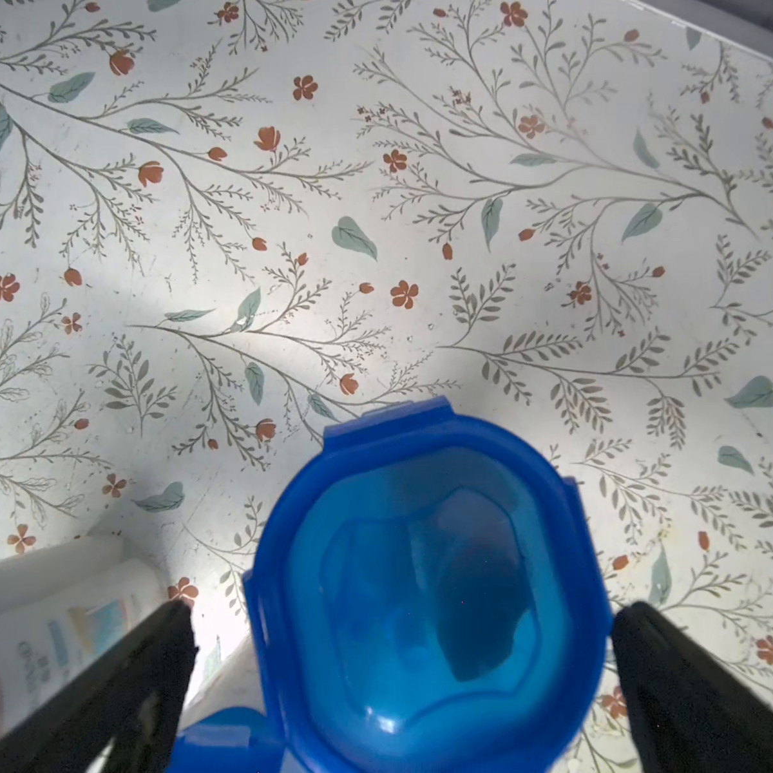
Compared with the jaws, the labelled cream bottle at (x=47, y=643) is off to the left.
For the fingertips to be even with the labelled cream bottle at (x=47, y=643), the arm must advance 3.7cm.
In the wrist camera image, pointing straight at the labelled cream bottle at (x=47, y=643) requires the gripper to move down.
